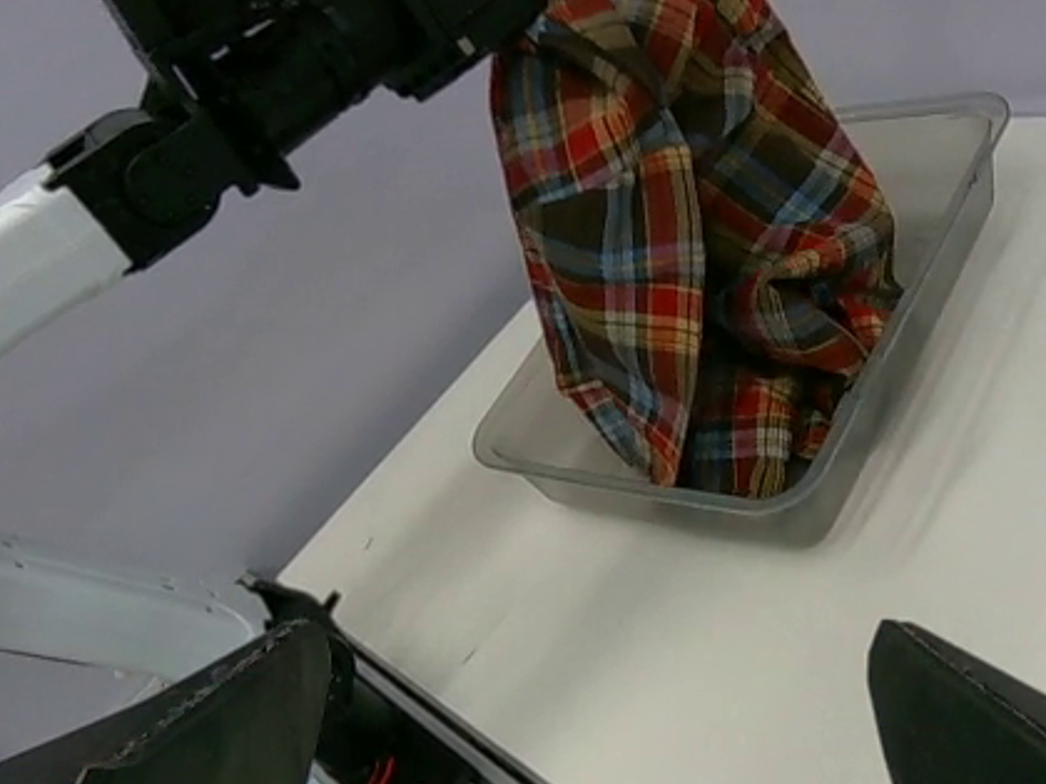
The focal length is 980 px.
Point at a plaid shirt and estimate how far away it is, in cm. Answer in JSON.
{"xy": [641, 252], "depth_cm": 59.6}
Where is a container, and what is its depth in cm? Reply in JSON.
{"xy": [930, 150], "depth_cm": 81.8}
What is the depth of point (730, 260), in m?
0.669
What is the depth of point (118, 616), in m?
0.562
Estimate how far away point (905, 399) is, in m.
0.713
